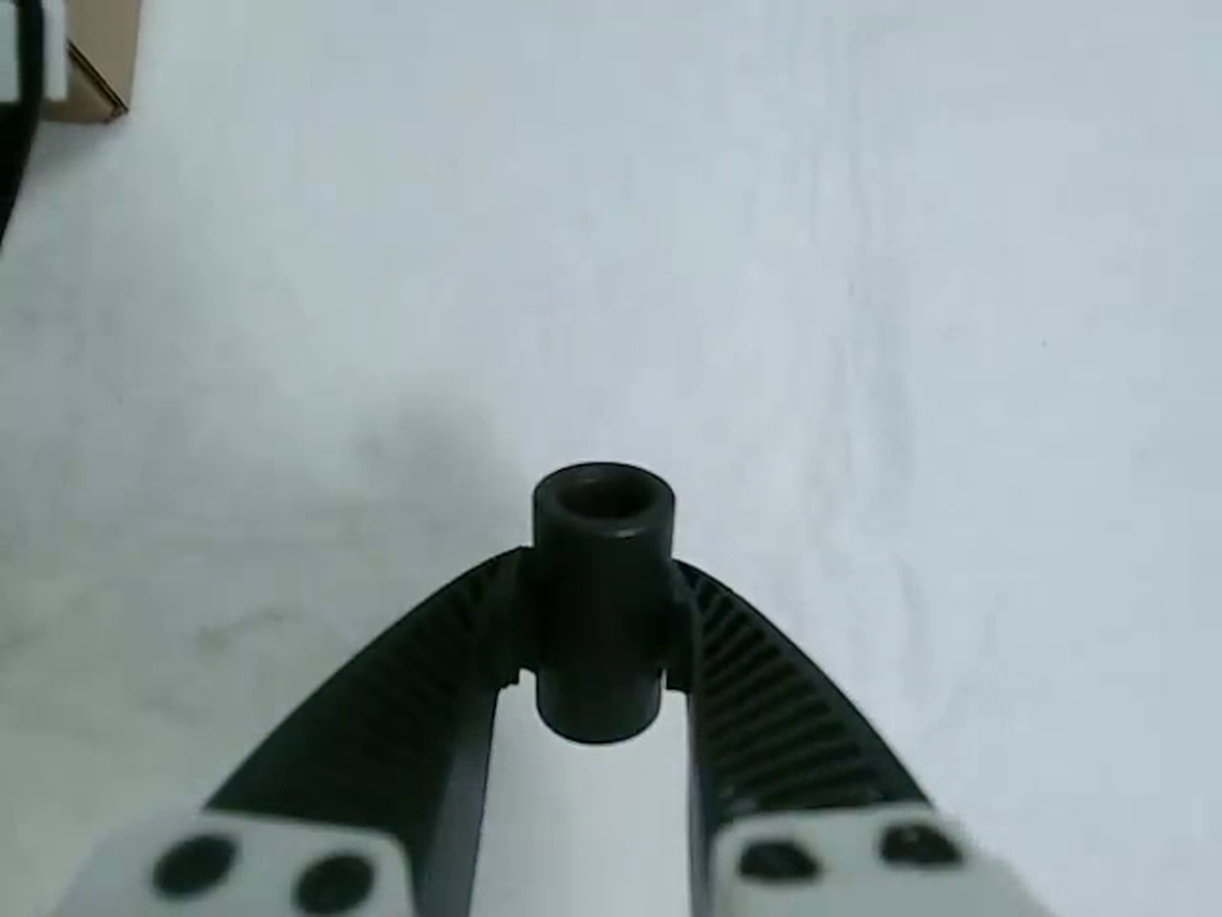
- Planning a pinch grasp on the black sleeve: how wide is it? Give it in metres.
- 0.022 meters.
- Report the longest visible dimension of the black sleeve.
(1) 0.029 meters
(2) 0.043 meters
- (2)
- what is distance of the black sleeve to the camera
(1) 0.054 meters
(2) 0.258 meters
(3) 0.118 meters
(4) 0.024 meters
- (3)
